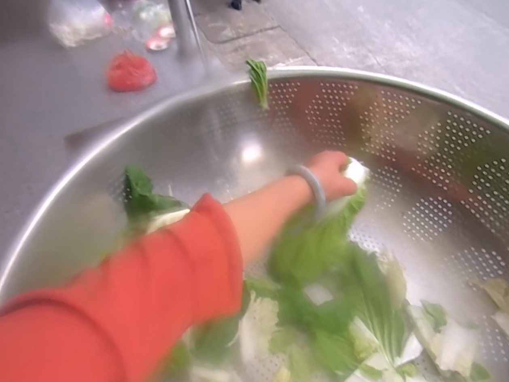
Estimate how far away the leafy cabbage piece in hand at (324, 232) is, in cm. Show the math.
Edge pixels: (369, 170), (268, 273)
Physical size ≈ 21.4 cm
Apparent size = √((369 - 268)² + (273 - 170)²) = 144 px
Focal length ≈ 310 px
Depth = focal length × physical size / apparent size = 310 × 21.4 / 144 = 46.1 cm
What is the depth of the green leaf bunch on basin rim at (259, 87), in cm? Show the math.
Edge pixels: (251, 58), (265, 109)
Physical size ≈ 9.1 cm
Apparent size = √((265 - 251)² + (109 - 58)²) = 53 px
Depth = focal length × physical size / apparent size = 310 × 9.1 / 53 = 53.2 cm
